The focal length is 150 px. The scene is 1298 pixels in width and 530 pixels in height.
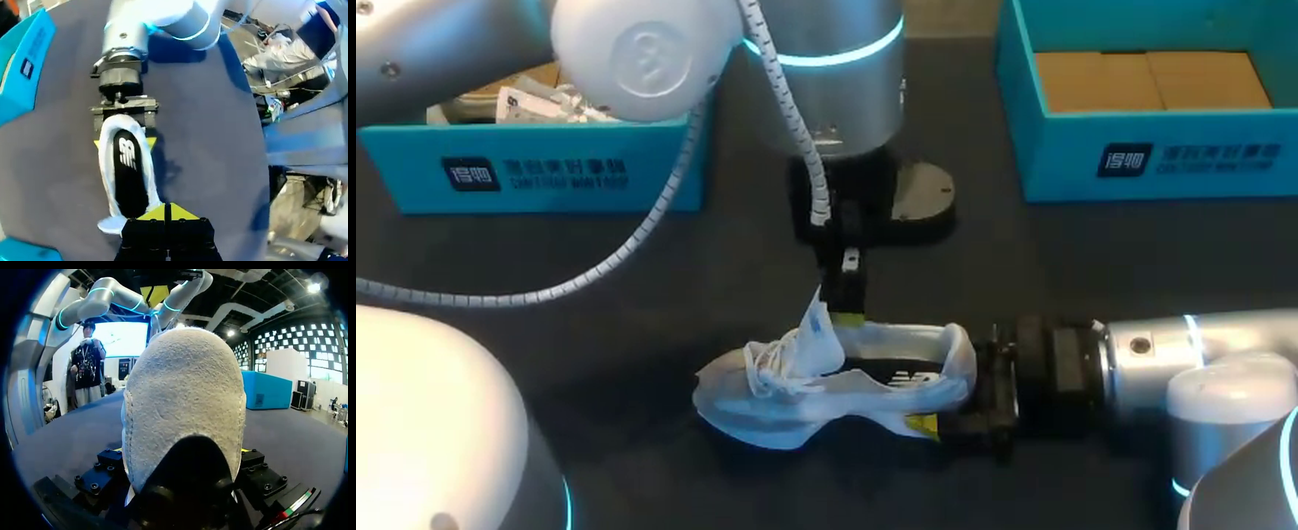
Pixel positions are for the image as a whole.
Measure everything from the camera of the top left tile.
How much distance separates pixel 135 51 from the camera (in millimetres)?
243

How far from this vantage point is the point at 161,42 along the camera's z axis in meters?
0.382

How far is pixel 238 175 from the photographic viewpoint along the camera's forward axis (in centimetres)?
33.9

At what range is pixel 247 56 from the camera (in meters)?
1.470

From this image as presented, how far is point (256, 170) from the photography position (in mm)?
351

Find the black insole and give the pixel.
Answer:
(129, 179)

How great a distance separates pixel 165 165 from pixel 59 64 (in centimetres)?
43.8

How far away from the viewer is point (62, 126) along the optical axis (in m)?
0.290

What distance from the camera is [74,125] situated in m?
0.297

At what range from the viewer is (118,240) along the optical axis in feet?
0.845

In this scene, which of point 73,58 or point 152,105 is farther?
point 73,58

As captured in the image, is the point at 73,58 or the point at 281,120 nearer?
the point at 73,58

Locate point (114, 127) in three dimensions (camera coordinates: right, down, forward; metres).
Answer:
(-0.090, -0.006, 0.213)

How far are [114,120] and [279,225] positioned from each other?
6.269 feet

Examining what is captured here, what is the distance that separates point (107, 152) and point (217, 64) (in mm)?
375

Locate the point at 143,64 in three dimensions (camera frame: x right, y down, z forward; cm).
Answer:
(-7.7, -17.3, 35.6)

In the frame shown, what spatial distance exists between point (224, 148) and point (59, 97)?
17.73 inches

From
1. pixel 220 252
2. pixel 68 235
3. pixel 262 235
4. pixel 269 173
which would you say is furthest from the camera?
pixel 269 173
